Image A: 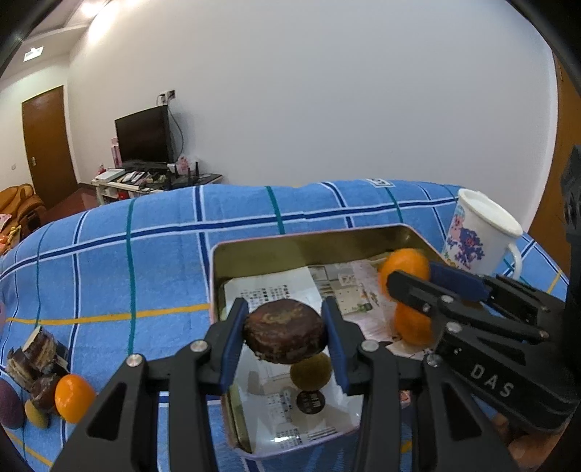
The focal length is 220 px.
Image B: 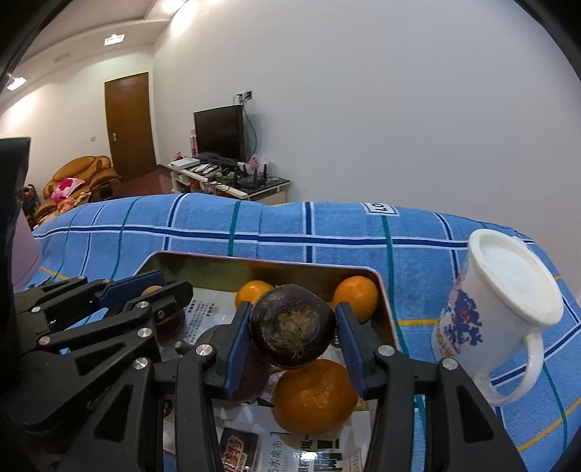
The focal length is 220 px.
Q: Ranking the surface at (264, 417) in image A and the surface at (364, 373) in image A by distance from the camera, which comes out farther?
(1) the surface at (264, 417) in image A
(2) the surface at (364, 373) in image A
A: (1) the surface at (264, 417) in image A
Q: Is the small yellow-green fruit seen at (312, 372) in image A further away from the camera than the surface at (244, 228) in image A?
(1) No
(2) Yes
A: (1) No
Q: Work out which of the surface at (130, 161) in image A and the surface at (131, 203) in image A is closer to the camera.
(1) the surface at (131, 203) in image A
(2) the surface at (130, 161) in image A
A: (1) the surface at (131, 203) in image A
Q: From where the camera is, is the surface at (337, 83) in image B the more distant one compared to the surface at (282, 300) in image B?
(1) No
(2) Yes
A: (2) Yes
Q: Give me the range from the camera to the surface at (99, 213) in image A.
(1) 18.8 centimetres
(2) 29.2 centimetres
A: (1) 18.8 centimetres
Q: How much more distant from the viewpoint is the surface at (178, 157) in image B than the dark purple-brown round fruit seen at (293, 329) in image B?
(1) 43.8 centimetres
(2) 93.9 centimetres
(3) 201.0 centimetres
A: (3) 201.0 centimetres
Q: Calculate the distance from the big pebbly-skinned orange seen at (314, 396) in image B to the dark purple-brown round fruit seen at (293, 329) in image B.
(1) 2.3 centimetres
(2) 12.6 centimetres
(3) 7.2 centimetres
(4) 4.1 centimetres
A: (4) 4.1 centimetres
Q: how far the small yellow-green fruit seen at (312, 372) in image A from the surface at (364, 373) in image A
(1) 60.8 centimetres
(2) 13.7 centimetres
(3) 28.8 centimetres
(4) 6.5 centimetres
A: (4) 6.5 centimetres
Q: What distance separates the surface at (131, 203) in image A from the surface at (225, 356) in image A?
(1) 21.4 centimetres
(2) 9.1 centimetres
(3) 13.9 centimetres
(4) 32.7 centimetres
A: (1) 21.4 centimetres
